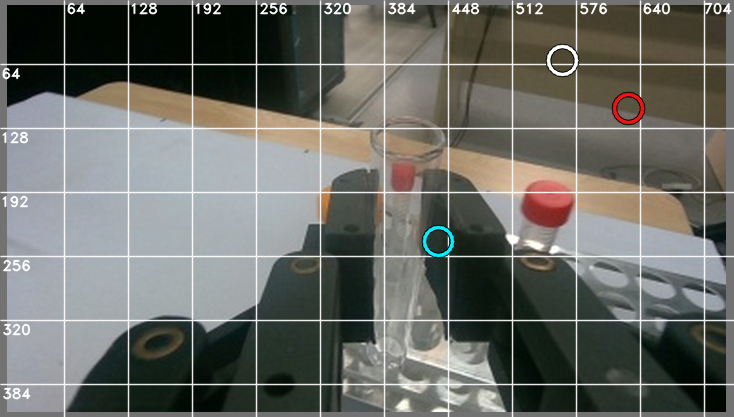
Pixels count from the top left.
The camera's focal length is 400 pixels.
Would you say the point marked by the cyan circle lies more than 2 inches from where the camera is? yes
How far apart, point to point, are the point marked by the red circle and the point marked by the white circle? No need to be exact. approx. 11 inches
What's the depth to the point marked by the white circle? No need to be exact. approx. 52 inches
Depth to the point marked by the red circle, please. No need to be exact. approx. 52 inches
